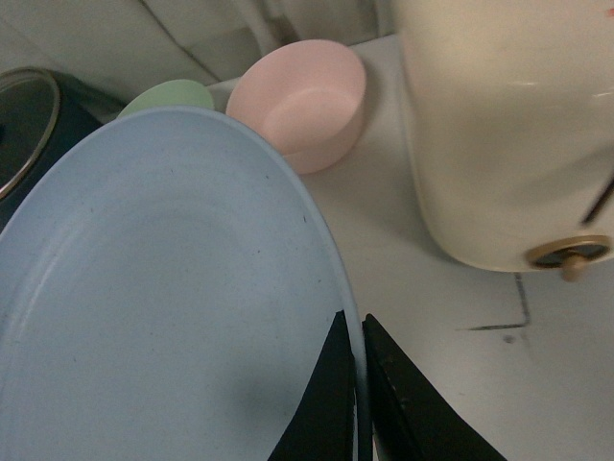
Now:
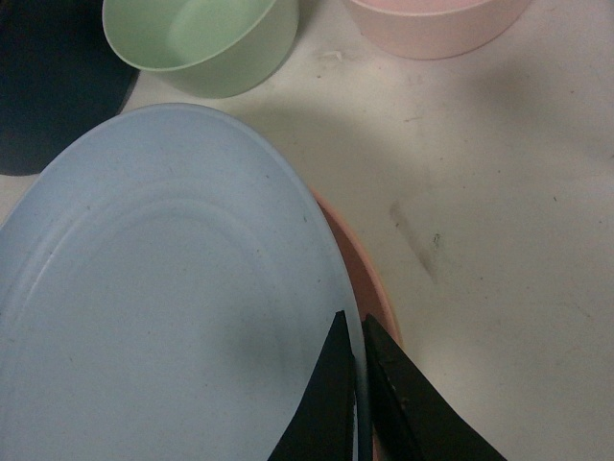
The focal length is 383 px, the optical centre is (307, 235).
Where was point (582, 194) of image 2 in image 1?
[383, 259]
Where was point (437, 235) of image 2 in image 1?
hidden
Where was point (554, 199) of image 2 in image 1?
[368, 262]
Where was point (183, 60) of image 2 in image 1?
hidden
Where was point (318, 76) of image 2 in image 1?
hidden
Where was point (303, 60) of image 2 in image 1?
hidden
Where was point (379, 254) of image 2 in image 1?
hidden
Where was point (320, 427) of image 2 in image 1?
on the gripper
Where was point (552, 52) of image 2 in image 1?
[372, 172]
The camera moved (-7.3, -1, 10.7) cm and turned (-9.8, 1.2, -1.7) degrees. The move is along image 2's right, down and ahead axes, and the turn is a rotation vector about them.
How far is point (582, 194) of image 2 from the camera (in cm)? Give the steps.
Match in image 1: (383, 259)
Lens distortion: small
Without the rotation = (383, 259) rotated by (9.8, -1.2, 1.7) degrees = (375, 195)
Parallax in x = 375 - 582 = -207 px
Pixels from centre = 375 - 307 = 68 px
Depth = (focal length * move right - pixels from centre * move ahead) / parallax = (383 * (-7.3) - 68 * 10.7) / (-207) = (-2795.9 - 727.6) / (-207) = -3523.5 / (-207) = 17.0 cm
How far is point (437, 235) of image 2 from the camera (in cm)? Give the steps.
Match in image 1: hidden, so can't triangulate
Depth by eye ≈ 18.2 cm
